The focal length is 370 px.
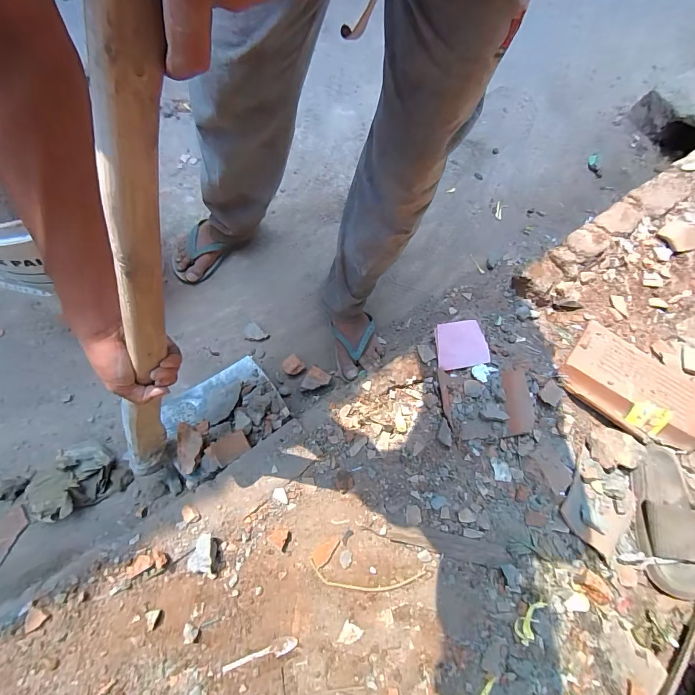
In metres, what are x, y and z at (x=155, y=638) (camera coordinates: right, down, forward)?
(-0.288, 0.436, 0.577)

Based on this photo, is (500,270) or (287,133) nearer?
(287,133)

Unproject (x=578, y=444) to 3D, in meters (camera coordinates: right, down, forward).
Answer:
(0.472, 0.196, 0.755)

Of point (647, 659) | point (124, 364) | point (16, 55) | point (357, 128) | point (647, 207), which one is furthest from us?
point (357, 128)

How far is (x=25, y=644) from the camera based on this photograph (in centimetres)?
53.5

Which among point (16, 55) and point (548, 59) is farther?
point (548, 59)

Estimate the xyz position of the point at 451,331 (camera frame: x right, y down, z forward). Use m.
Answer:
(0.230, -0.037, 0.812)

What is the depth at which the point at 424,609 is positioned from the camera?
62.0 centimetres

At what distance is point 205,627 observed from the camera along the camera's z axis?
59.4 centimetres

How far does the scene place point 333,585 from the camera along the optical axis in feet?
2.066

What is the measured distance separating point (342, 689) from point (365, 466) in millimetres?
321

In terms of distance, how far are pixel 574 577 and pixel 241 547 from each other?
581 mm

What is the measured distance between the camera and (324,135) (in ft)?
3.759

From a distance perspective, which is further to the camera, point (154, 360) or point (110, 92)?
point (154, 360)

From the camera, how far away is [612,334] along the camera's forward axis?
835 millimetres

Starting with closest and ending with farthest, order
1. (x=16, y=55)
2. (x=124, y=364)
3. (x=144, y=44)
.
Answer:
(x=144, y=44), (x=16, y=55), (x=124, y=364)

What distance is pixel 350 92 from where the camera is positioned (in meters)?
1.245

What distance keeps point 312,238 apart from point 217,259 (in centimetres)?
25.9

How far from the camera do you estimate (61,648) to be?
54.9 centimetres

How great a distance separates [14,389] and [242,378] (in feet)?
1.520

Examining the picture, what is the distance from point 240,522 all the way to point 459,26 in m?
0.744

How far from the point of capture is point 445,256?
104.6 centimetres

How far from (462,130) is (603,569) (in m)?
0.764
